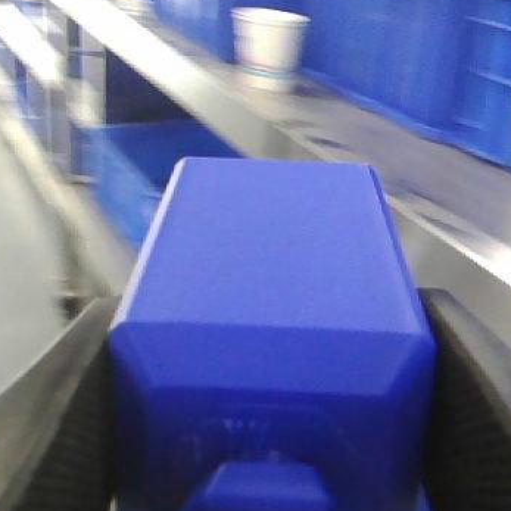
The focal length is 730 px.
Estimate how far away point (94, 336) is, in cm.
10.3
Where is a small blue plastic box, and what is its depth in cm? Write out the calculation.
Position in the image: (270, 280)
Edge pixels: (111, 350), (435, 350)
Size in pixels = 435 - 111 = 324 px
Real size ≈ 4.4 cm
Distance from the camera = focal length * real size / size in pixels = 730 * 4.4 / 324 = 9.9 cm
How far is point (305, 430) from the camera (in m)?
0.091
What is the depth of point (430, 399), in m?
0.104
